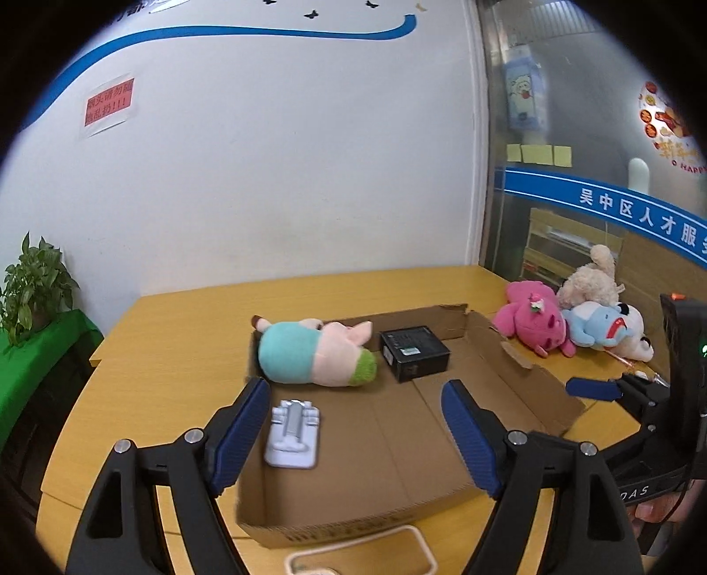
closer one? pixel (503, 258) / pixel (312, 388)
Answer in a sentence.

Of pixel (503, 258) and pixel (312, 388), the lower depth value goes to pixel (312, 388).

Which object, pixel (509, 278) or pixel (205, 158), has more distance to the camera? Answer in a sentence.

For pixel (509, 278) versus pixel (205, 158), the deeper object is pixel (509, 278).

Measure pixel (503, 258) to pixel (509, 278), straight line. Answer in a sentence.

The distance from pixel (503, 258) to pixel (509, 278) is 8.9 centimetres.

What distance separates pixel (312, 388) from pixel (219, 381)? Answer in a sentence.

The distance separating pixel (312, 388) and pixel (219, 381) is roughly 17.5 centimetres.

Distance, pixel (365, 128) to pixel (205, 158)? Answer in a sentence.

The 3D distance between pixel (365, 128) and pixel (205, 158) comes to 51.8 centimetres.

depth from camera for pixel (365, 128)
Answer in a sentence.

As far as I can tell, pixel (365, 128) is 75.6 centimetres from the camera.

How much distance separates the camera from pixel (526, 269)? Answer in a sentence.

In this image, the depth of pixel (526, 269) is roughly 91.6 centimetres.

